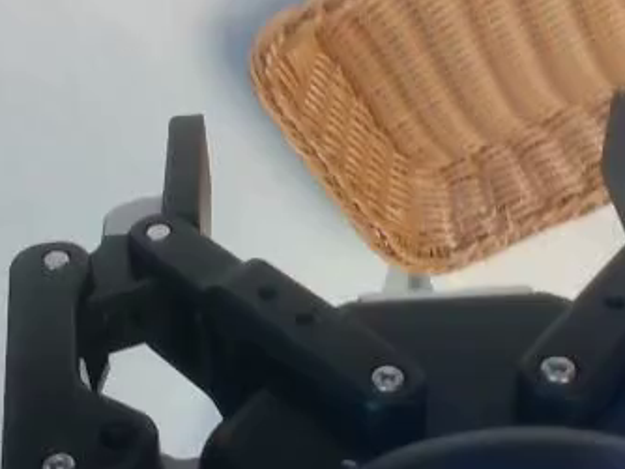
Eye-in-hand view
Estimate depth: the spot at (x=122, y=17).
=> 60 centimetres.
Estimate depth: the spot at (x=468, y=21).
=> 60 centimetres.
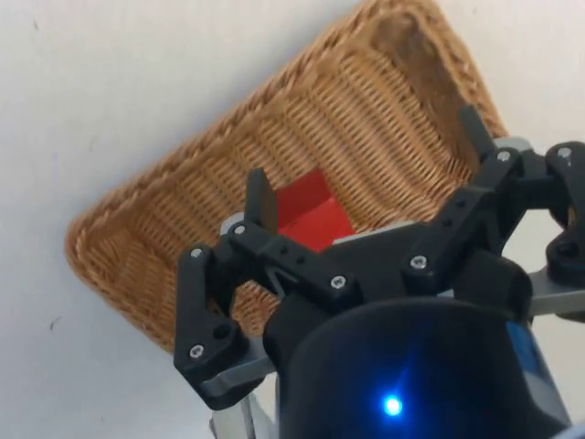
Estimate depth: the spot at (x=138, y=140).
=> 41 centimetres.
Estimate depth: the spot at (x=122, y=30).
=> 37 centimetres.
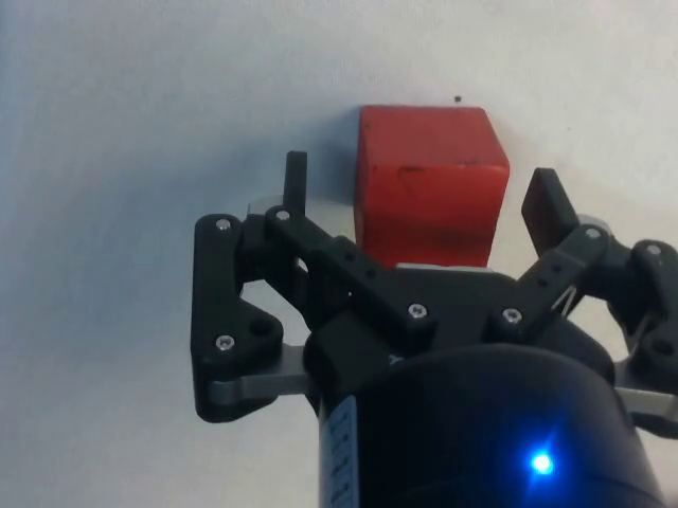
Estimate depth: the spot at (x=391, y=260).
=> 24 centimetres.
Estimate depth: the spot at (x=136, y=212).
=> 29 centimetres.
